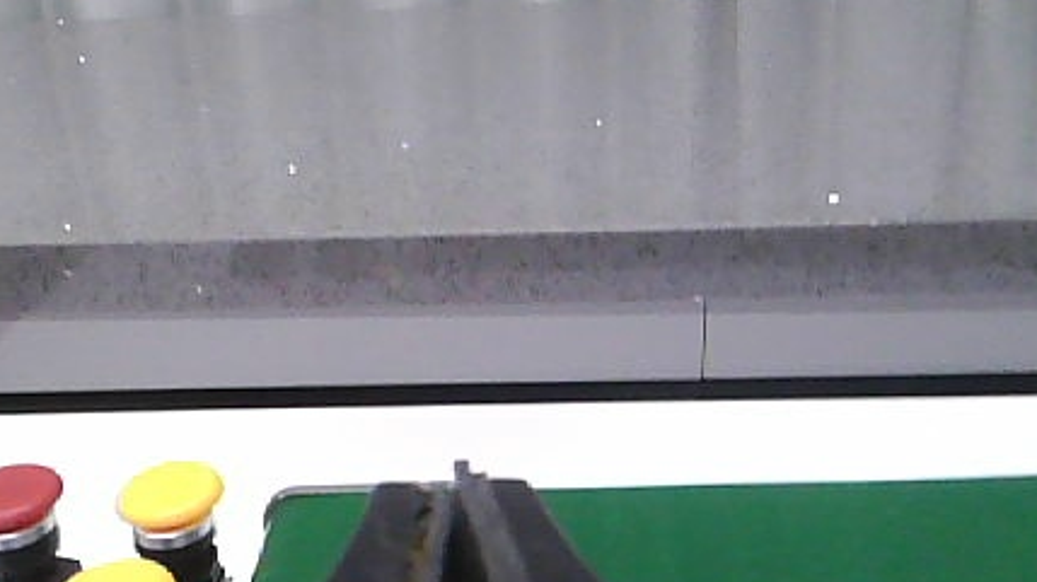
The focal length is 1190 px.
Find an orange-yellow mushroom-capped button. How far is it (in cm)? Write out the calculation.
Position in the image: (170, 496)
Opposite edges: (119, 496), (221, 496)
Apparent size = 221 - 119 = 102 px
Physical size ~ 3.6 cm
Depth = focal length * physical size / apparent size = 1190 * 3.6 / 102 = 42.0 cm
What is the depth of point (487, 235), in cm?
58.8
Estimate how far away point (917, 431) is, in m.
0.582
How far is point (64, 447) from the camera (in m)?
0.606
